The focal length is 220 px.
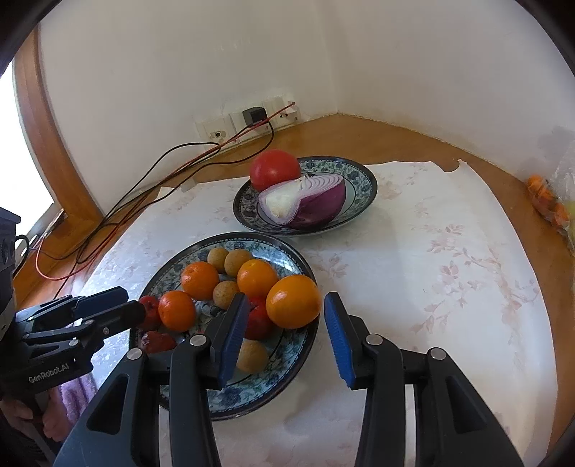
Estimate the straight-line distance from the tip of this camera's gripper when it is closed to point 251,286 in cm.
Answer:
3.8

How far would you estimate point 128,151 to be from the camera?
0.399 meters

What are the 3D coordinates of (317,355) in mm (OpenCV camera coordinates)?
(21, 77, 136)

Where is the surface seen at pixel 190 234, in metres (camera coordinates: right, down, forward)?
(-0.129, -0.011, 0.275)

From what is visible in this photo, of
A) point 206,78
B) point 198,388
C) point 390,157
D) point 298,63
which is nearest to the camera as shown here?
point 198,388

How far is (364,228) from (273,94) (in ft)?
1.601

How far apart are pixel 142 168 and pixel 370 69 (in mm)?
619

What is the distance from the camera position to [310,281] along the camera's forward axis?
0.433 ft

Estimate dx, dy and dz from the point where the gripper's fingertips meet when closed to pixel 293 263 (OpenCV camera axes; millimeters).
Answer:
(4, -20, 53)

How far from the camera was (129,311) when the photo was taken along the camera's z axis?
127 mm

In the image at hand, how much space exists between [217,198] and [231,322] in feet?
0.914

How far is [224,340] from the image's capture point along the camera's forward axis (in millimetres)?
77

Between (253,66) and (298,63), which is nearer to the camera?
(253,66)

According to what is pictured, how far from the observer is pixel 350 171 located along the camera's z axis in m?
0.279

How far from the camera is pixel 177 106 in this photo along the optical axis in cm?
40.4

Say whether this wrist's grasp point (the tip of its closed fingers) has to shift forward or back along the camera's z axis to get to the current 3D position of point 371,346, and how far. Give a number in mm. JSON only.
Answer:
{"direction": "back", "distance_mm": 58}

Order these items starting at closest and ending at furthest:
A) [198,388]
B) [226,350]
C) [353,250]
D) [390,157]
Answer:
[198,388] → [226,350] → [353,250] → [390,157]

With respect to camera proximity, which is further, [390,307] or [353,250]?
[353,250]

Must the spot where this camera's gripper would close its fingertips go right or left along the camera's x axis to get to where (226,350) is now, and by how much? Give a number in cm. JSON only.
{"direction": "left", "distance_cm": 2.4}

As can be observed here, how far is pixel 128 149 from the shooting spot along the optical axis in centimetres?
39.6

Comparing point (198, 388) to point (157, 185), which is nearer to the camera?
point (198, 388)

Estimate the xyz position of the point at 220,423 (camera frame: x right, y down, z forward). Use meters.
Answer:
(-0.046, 0.125, 0.109)

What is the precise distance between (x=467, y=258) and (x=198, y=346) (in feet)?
0.691

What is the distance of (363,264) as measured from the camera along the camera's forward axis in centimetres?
18.2

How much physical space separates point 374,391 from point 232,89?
1.967ft

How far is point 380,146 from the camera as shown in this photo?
0.363 meters

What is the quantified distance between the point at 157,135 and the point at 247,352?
0.526m
